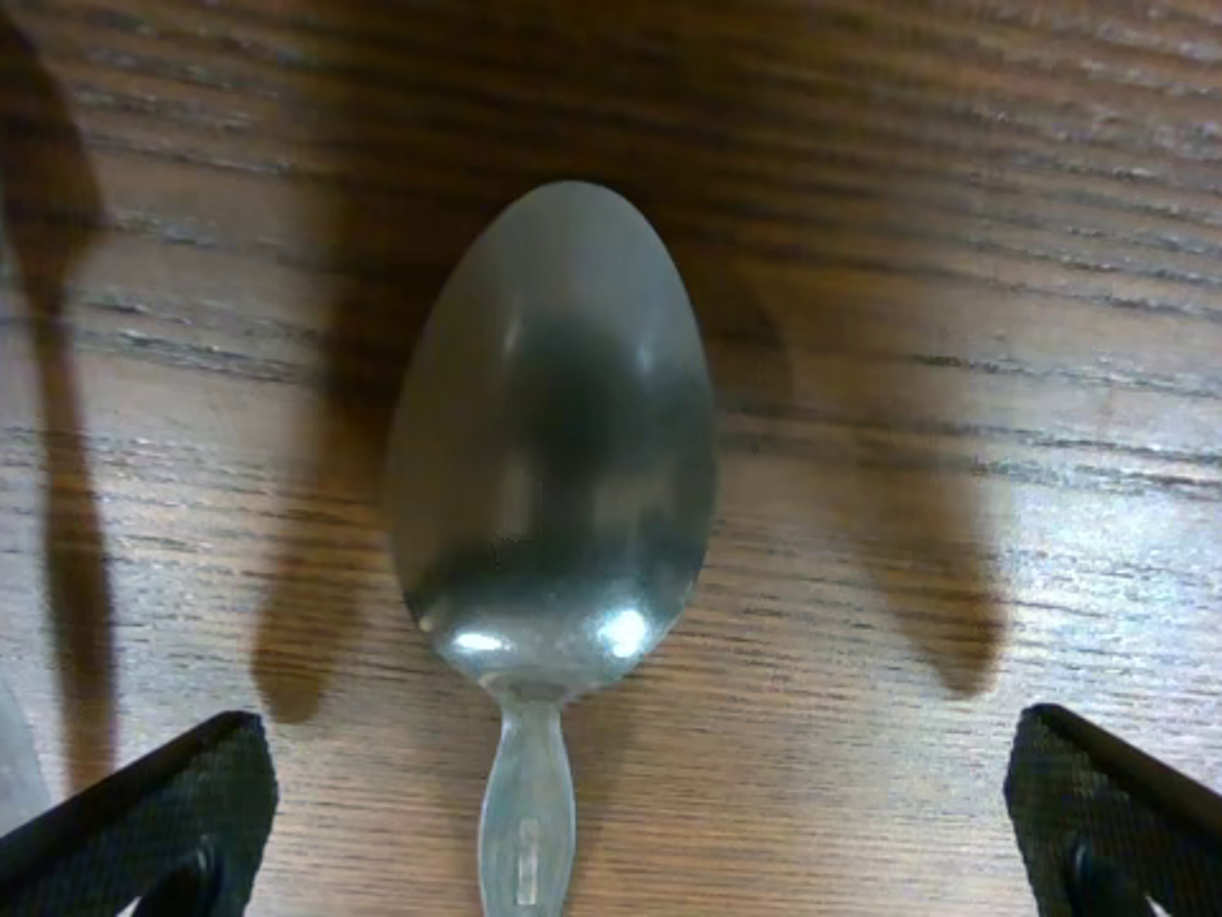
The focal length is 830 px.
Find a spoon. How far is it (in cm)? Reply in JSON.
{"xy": [551, 475], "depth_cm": 7.1}
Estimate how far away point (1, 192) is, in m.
0.067
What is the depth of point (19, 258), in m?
0.070
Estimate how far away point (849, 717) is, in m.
0.104
